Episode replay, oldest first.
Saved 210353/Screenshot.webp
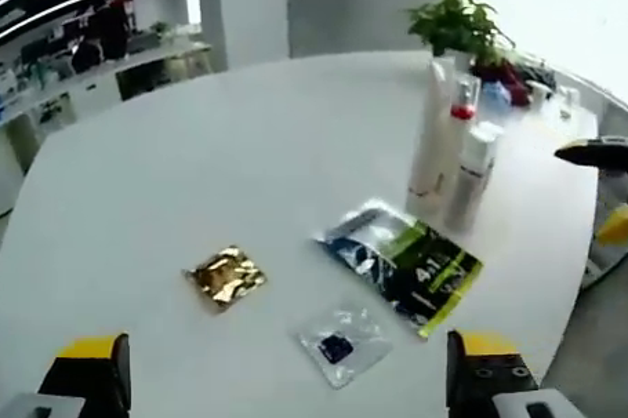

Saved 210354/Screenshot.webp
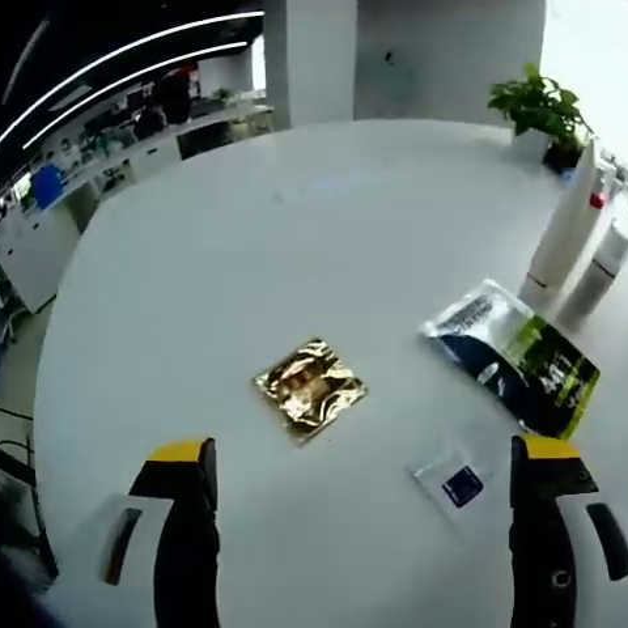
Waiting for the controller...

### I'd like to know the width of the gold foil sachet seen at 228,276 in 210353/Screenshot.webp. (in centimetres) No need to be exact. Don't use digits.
six centimetres

